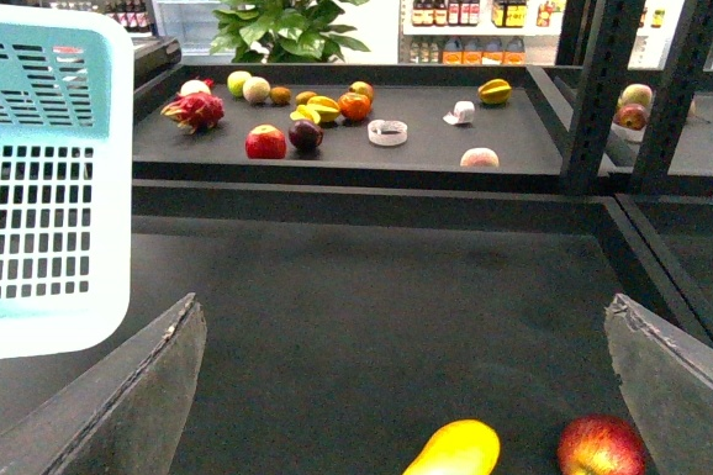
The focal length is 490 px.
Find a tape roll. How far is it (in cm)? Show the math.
Location: (387, 132)
Edges: (368, 133), (407, 133)
Size in pixels = 407 − 368 = 39 px
Real size ≈ 9.7 cm
Distance = focal length × real size / size in pixels = 490 × 9.7 / 39 = 121.9 cm
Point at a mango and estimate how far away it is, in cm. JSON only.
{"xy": [454, 455], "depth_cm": 47.8}
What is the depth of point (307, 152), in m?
1.174
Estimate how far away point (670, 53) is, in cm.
77.2
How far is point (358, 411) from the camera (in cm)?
58.3
